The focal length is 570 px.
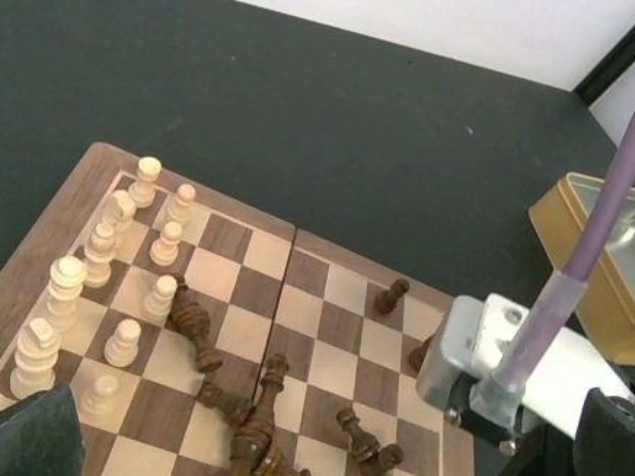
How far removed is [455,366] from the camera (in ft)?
0.611

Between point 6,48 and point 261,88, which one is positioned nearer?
point 6,48

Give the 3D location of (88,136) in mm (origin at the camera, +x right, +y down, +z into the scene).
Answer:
(-160, -71, 400)

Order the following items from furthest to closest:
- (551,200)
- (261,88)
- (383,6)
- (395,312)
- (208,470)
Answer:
(383,6), (551,200), (261,88), (395,312), (208,470)

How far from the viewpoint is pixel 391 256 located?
46.0 cm

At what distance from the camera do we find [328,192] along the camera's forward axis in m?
0.473

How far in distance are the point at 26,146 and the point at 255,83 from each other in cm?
21.7

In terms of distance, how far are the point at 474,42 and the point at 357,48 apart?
0.231 m

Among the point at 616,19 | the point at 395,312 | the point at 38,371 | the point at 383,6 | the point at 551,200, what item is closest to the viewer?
the point at 38,371

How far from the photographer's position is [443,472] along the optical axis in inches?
13.08

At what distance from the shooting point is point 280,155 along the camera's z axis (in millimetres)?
477

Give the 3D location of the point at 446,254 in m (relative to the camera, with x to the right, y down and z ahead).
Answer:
(0.111, 0.014, 0.493)

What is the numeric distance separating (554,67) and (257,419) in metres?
0.799

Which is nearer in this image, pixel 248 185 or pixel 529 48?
pixel 248 185

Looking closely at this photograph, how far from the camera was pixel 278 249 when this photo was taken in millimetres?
379

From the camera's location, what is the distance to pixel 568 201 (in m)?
0.549

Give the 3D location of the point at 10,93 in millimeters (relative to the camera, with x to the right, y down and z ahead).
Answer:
(-212, -100, 394)

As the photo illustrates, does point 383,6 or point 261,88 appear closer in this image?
point 261,88

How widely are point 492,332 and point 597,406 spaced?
10.8 cm

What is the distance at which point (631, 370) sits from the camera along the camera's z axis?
0.510 m

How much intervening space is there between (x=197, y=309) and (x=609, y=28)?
0.808 meters

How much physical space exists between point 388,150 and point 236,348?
29.4 centimetres

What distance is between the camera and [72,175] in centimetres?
34.5
